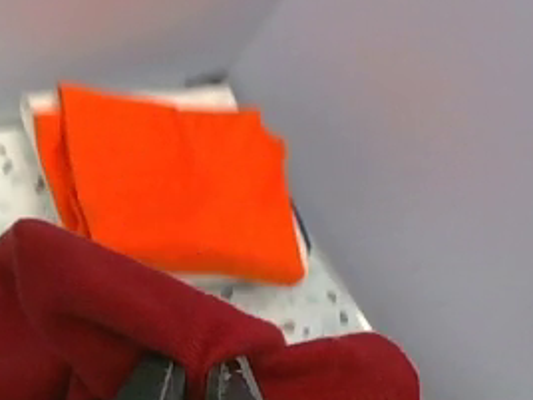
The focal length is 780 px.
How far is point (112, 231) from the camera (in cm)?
64.6
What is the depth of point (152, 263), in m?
0.656
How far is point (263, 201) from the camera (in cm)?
75.4
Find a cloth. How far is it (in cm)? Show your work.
Location: (177, 188)
Edge pixels: (44, 168), (288, 201)
Span in pixels = sqrt((288 - 44)**2 + (201 - 168)**2) = 246 px
True span ~ 23.8 cm
Depth = focal length * true span / span in pixels = 780 * 23.8 / 246 = 75.5 cm
